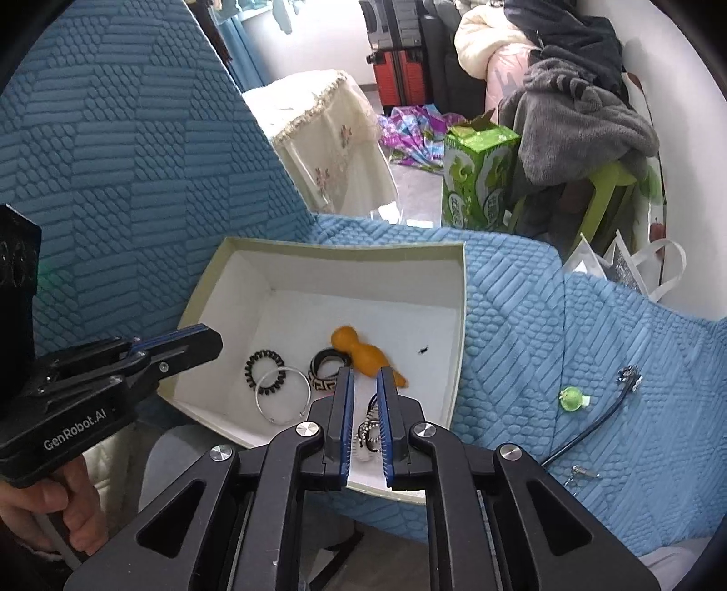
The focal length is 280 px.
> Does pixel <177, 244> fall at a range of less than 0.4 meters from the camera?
yes
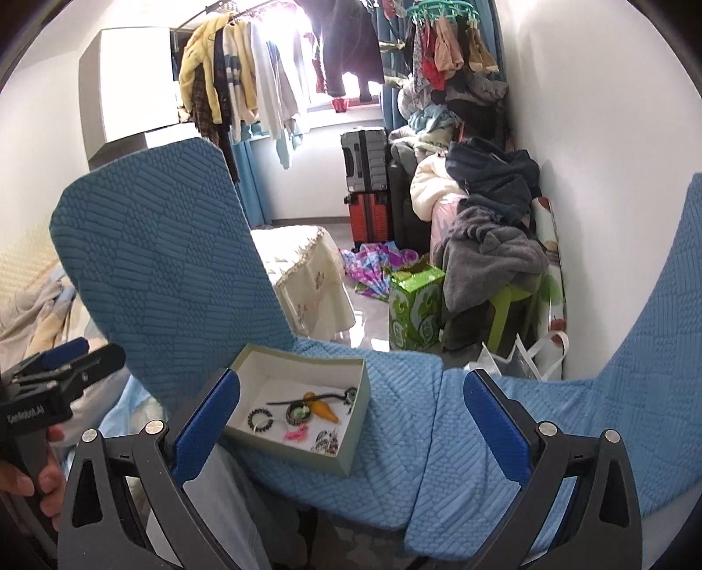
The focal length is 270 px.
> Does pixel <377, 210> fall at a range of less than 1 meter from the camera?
no
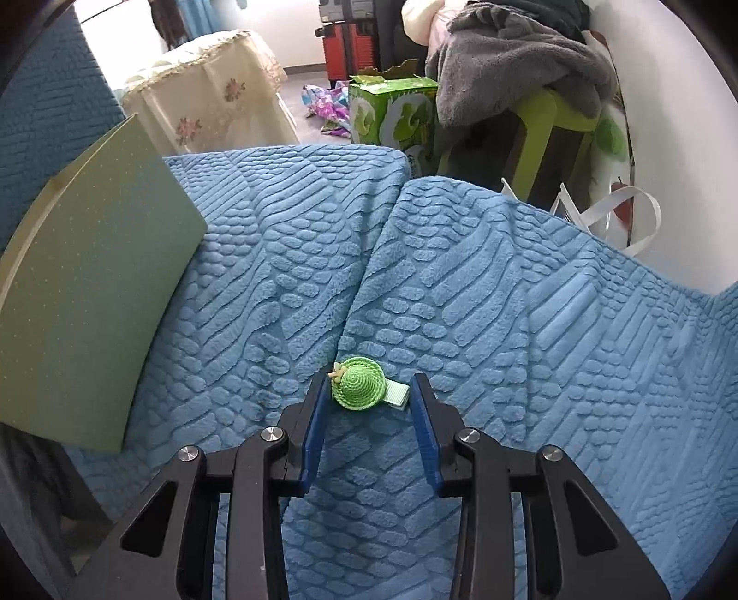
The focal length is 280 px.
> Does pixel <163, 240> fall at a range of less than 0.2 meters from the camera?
yes
